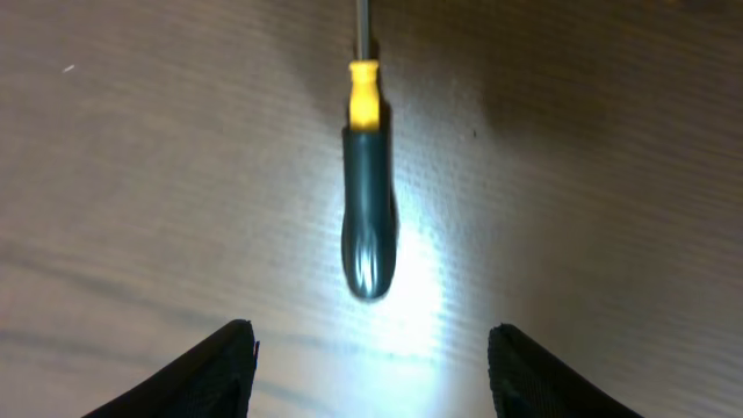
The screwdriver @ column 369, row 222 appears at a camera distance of one hundred fifty-seven millimetres.
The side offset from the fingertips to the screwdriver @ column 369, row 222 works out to one millimetre left.
